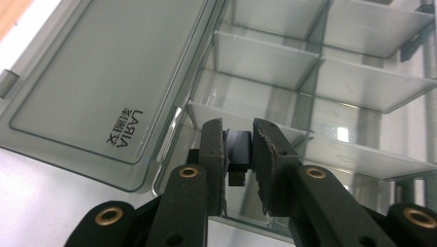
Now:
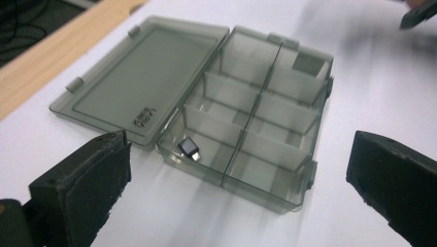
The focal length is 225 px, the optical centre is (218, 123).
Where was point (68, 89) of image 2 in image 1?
out of view
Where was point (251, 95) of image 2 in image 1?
[301, 60]
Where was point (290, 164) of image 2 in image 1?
[378, 171]
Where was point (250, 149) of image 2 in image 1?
[310, 154]
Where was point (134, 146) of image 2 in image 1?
[121, 174]
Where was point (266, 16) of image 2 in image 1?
out of view
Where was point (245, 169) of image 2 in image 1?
hidden
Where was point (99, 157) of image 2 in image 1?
on the gripper
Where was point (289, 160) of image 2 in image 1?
[381, 168]
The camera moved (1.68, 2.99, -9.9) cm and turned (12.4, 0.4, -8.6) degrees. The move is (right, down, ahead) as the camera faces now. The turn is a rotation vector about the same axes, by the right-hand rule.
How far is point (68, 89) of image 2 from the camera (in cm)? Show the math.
Same point in image 1: out of view, so can't triangulate
Depth: about 25.8 cm
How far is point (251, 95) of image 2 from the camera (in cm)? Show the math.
Same point in image 1: (301, 60)
Lens distortion: small
Corrected for the turn = (301, 60) rotated by (-12.4, -0.4, 8.6) degrees = (301, 123)
Disparity in x = 301 - 251 = 50 px
Pixels from centre = 301 - 218 = 83 px
Depth = (focal length * move right - pixels from centre * move ahead) / disparity = (225 * 1.68 - 83 * (-9.9)) / 50 = (378 - (-821.7)) / 50 = 1199.7 / 50 = 24.0 cm
